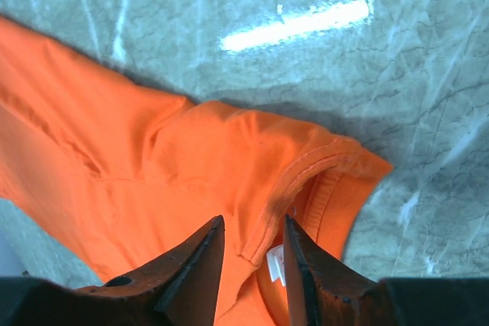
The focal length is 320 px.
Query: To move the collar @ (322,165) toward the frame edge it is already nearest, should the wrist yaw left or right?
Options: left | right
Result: left
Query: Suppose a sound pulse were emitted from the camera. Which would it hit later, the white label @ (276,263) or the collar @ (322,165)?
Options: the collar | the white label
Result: the white label
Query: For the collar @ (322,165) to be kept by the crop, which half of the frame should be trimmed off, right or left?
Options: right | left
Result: left
